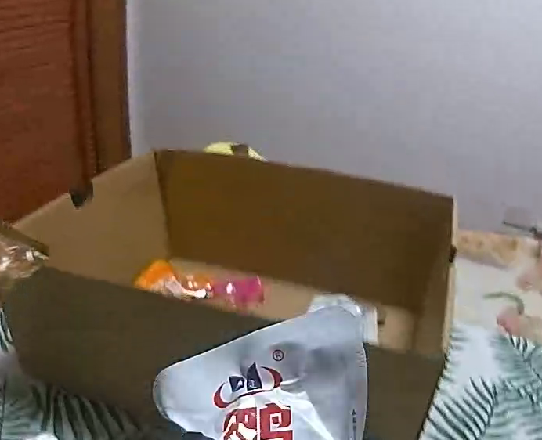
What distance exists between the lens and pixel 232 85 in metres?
2.148

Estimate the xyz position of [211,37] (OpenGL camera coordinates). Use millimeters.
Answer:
(-268, 844, -2082)

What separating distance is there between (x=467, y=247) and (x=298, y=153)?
112.4 centimetres

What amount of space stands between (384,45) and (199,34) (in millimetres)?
817

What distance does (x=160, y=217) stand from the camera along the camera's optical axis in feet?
1.674

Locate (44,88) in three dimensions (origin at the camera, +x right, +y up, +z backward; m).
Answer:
(-0.544, 0.344, -1.061)

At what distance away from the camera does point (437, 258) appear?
0.401m

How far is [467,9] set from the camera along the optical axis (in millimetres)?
1691

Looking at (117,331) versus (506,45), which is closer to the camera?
(117,331)

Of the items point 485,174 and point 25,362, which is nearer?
point 25,362

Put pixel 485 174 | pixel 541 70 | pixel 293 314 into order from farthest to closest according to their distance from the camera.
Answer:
pixel 485 174 → pixel 541 70 → pixel 293 314

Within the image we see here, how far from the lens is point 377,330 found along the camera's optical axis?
42.3 centimetres

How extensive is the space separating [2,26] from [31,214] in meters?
0.802

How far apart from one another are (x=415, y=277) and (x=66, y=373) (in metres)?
0.321

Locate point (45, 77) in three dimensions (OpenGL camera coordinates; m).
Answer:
(-0.541, 0.372, -1.054)

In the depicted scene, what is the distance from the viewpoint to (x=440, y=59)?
1809mm

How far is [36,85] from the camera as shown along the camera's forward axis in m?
1.033

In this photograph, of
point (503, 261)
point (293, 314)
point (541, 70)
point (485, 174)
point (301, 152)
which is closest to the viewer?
point (293, 314)

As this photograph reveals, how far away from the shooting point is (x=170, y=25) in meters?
2.115

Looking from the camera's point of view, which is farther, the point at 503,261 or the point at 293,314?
the point at 503,261

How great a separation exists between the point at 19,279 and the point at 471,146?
1.997m

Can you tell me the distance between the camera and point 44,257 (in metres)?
0.183

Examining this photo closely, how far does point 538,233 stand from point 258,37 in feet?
4.896
